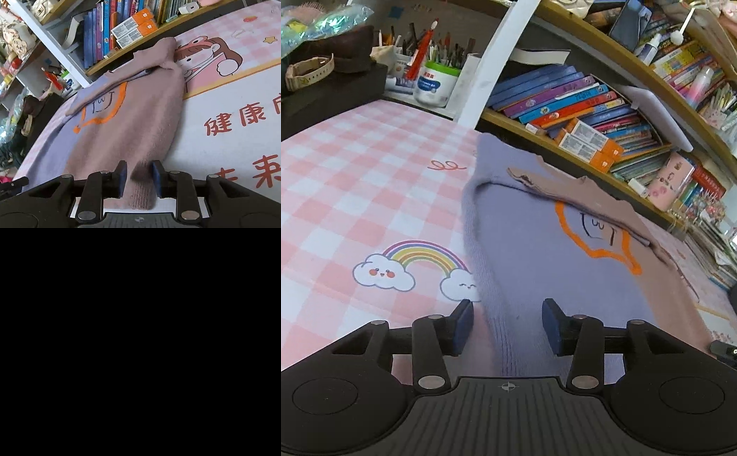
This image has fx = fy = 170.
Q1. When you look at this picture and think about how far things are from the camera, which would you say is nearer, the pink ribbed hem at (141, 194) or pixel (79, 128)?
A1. The pink ribbed hem at (141, 194) sits closer.

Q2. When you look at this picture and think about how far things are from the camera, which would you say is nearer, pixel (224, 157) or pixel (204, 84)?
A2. Pixel (224, 157) sits closer.

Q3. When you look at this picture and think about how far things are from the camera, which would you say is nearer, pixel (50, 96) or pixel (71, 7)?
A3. Pixel (71, 7) sits closer.

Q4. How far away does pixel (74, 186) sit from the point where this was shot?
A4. 0.082 meters or so.

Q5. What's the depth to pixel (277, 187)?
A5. Close to 0.087 meters.

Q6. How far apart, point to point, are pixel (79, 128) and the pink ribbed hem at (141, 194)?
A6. Around 0.262 meters, point to point.

